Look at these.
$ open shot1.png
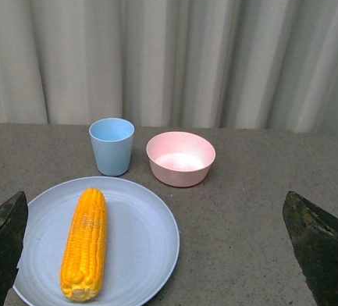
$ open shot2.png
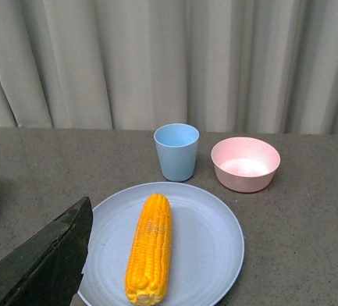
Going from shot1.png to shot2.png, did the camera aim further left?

yes

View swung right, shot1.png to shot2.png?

no

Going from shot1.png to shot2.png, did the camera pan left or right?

left

